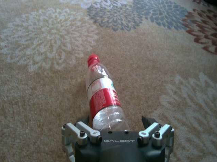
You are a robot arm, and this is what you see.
Q1. what is distance of the spot at 65,102 to the camera
[cm]
A1. 25.6

Q2. What distance separates the spot at 40,92 from the camera? [cm]
A2. 26.7

Q3. Relative to the camera, is the spot at 40,88 farther off than the spot at 13,142?
A3. yes

Q4. Give the 3D distance separating the spot at 65,102 and the spot at 40,88. [cm]
A4. 7.2

Q5. Find the depth of the spot at 28,77. [cm]
A5. 28.6

